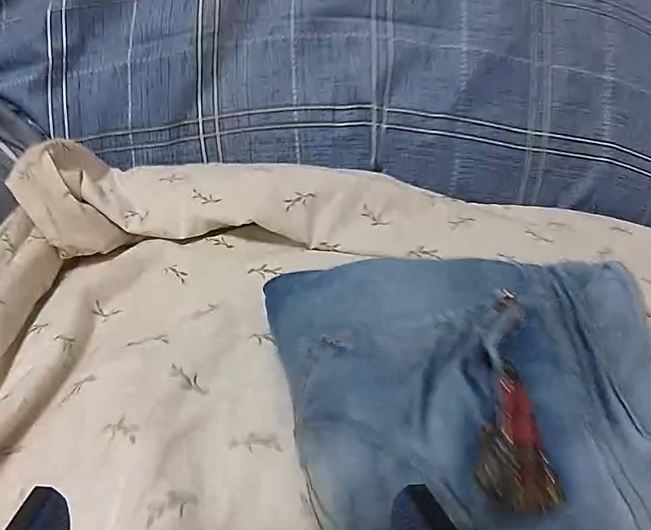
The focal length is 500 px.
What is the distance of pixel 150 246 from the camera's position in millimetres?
360

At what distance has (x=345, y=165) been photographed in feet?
1.467

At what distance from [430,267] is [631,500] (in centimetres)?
14.7

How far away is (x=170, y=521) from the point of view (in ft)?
0.552

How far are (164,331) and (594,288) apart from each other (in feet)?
0.801

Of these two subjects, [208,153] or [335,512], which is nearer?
[335,512]

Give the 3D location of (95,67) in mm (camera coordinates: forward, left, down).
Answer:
(432, 216, -208)

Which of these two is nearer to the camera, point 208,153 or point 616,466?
point 616,466

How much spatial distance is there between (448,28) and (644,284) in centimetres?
27.3

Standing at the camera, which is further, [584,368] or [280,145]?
[280,145]

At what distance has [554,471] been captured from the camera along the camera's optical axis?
5.76 inches

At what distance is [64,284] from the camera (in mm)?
309

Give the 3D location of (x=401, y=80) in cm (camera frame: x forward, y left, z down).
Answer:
(42.6, -7.2, -16.8)

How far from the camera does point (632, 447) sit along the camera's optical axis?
15.7 cm

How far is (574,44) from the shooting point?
0.399m

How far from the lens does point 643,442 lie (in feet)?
0.529

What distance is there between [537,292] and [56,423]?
0.243 metres

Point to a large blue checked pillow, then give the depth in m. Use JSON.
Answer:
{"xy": [376, 73], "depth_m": 0.426}

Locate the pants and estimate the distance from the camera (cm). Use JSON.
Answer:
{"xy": [489, 460], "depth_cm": 15.0}
